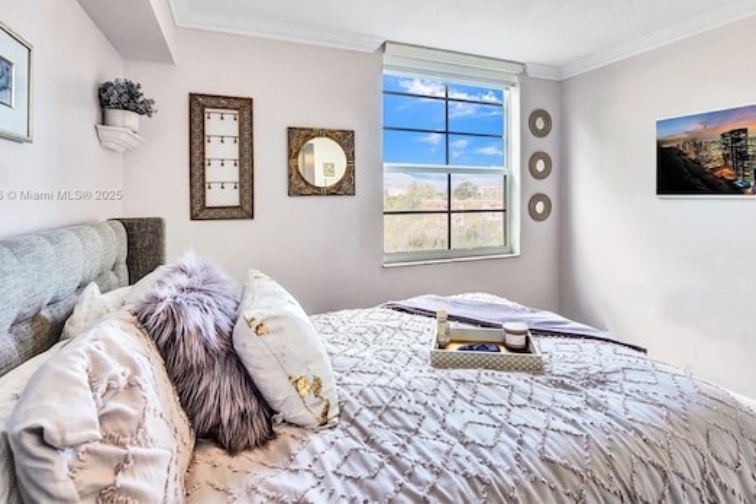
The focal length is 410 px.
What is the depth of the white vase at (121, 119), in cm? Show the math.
Opposite edges: (102, 114), (140, 123)
Actual size ≈ 19.2 cm
Apparent size = sqrt((140 - 102)^2 + (123 - 114)^2) = 39 px
Distance from the camera = focal length * actual size / apparent size = 410 * 19.2 / 39 = 201.8 cm
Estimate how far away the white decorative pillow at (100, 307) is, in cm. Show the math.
Opposite edges: (62, 330), (132, 285)
Actual size ≈ 24.5 cm
Apparent size = sqrt((132 - 62)^2 + (330 - 285)^2) = 83 px
Distance from the camera = focal length * actual size / apparent size = 410 * 24.5 / 83 = 121.0 cm
